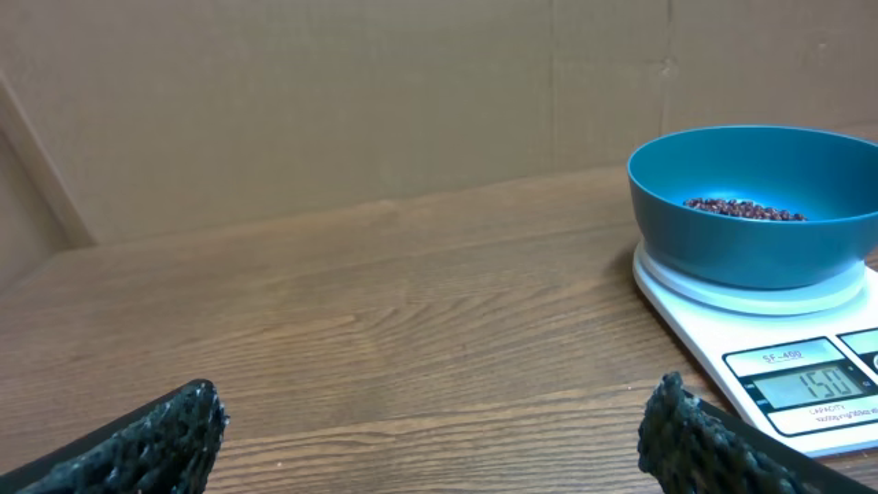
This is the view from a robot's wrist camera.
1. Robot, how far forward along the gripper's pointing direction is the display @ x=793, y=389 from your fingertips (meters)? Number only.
0.121
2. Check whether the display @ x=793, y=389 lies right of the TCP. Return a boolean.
True
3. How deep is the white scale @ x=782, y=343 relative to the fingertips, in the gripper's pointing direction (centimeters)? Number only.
15.1
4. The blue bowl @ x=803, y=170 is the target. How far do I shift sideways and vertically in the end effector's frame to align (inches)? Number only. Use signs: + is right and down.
(11.4, 1.0)
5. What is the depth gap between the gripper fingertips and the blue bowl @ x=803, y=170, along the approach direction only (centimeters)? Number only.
27.2
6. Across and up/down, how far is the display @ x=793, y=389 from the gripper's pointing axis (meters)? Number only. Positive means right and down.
(0.203, 0.111)
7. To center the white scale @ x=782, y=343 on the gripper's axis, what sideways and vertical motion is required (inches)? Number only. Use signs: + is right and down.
(8.4, 4.0)
